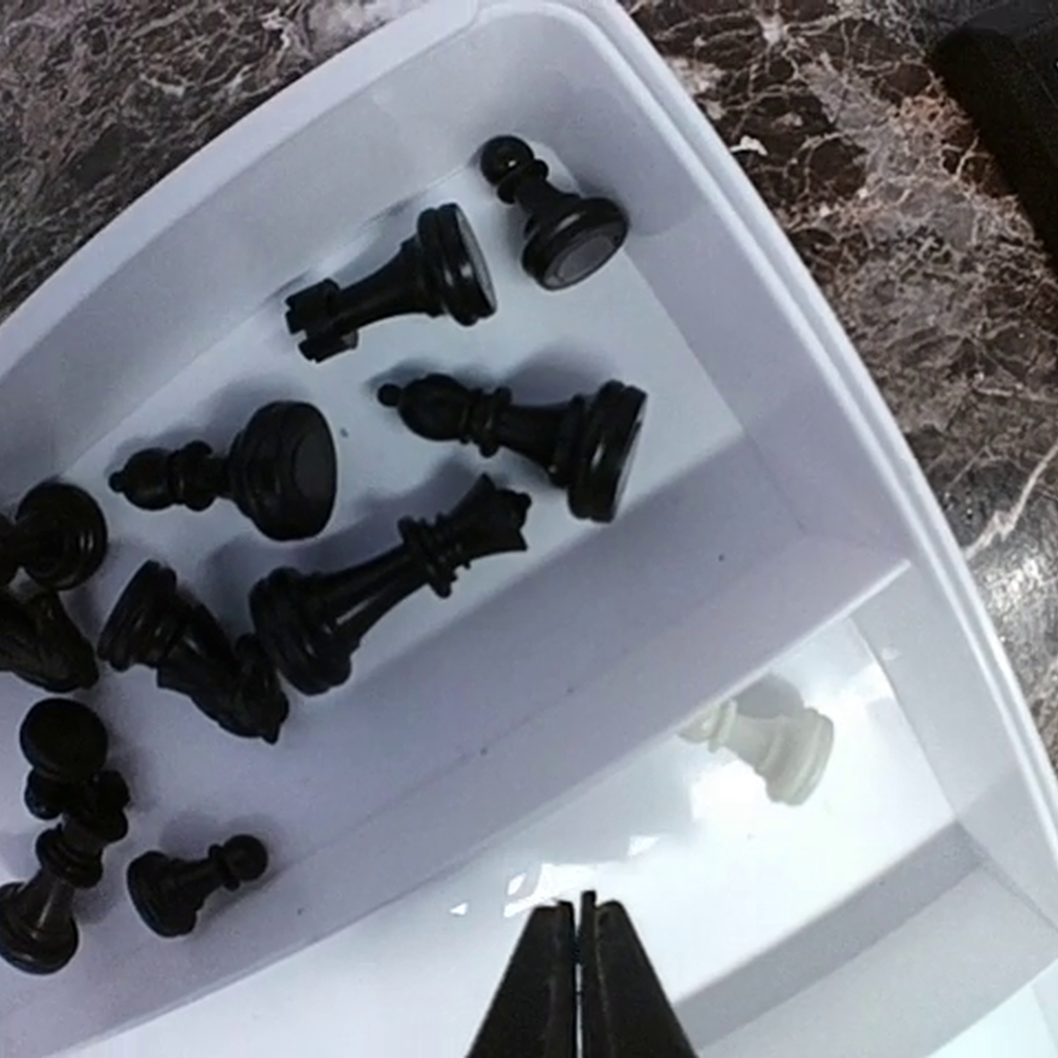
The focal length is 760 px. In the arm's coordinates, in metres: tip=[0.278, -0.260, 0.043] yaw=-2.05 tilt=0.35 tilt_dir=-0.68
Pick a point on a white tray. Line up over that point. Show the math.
White tray: at (499, 770)
Going straight down, the gripper lands at: (566, 847)
Gap right in the image ~ -0.010 m
Gap up in the image ~ 0.020 m
Image right, in the arm's axes = (cos(yaw), sin(yaw)) = (cos(-2.05), sin(-2.05)) = (-0.461, -0.887)
Image up, in the arm's axes = (-sin(yaw), cos(yaw)) = (0.887, -0.461)
Move = gap right * image right + gap up * image up = -0.010 * (-0.461, -0.887) + 0.020 * (0.887, -0.461) = (0.022, 0.000) m
Target = tip + move = (0.278, -0.260) + (0.022, 0.000) = (0.300, -0.260) m
Distance to move = sqrt(0.022**2 + 0.000**2) = 0.022 m
Lined up before moving (within 0.02 m)? 0.022 >= 0.02, so no
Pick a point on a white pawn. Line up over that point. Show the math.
White pawn: at (787, 748)
Going straight down, the gripper lands at: (566, 847)
Gap right in the image ~ 0.036 m
Gap up in the image ~ 0.016 m
Image right, in the arm's axes = (cos(yaw), sin(yaw)) = (cos(-2.05), sin(-2.05)) = (-0.461, -0.887)
Image up, in the arm's axes = (-sin(yaw), cos(yaw)) = (0.887, -0.461)
Move = gap right * image right + gap up * image up = 0.036 * (-0.461, -0.887) + 0.016 * (0.887, -0.461) = (-0.002, -0.039) m
Target = tip + move = (0.278, -0.260) + (-0.002, -0.039) = (0.276, -0.299) m
Distance to move = sqrt((-0.002)**2 + (-0.039)**2) = 0.039 m
Lined up before moving (within 0.02 m)? 0.039 >= 0.02, so no
